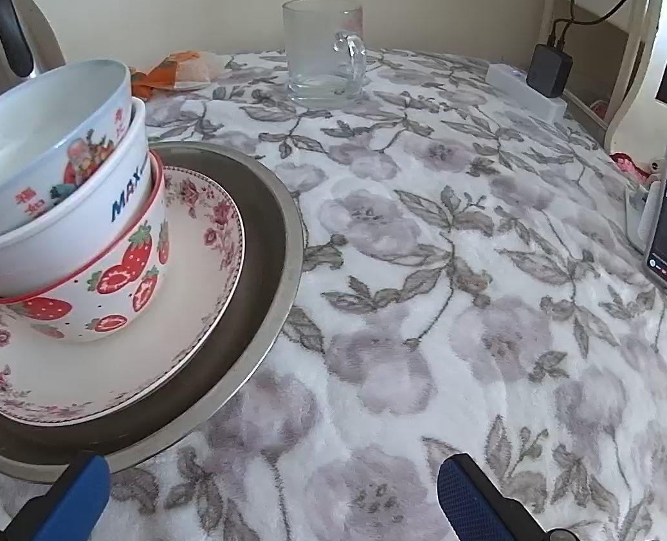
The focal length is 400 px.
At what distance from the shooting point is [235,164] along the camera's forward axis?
0.782ft

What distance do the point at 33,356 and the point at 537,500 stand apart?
0.973ft

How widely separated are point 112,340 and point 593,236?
38.3cm

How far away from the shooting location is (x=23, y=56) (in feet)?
0.875

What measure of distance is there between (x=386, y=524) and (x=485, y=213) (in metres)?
0.242

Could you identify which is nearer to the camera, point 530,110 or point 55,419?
point 55,419

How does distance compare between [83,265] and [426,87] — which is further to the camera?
[426,87]

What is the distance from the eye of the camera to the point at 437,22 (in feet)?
1.841

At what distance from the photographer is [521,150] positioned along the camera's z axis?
0.382 meters

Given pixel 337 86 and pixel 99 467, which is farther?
pixel 337 86

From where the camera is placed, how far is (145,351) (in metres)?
0.179

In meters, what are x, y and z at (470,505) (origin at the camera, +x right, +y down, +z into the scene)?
(0.037, 0.057, 0.083)

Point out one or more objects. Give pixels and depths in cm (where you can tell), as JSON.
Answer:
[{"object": "tilted top bowl", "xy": [18, 161]}, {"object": "floral tablecloth", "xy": [456, 335], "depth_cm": 23.3}, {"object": "glass mug", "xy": [323, 53]}, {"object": "wide metal plate", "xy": [263, 297], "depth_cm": 17.4}, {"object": "white bowl", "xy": [69, 245], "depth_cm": 12.2}, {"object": "flower-rimmed plate", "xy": [109, 361], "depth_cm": 17.4}]

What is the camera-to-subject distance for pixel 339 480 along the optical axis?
0.176 meters

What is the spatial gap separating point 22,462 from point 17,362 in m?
0.080

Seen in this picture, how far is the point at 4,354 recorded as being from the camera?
0.168m

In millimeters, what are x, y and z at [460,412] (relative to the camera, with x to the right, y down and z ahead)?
(73, 75, 202)

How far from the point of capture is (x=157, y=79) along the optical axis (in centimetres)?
41.5
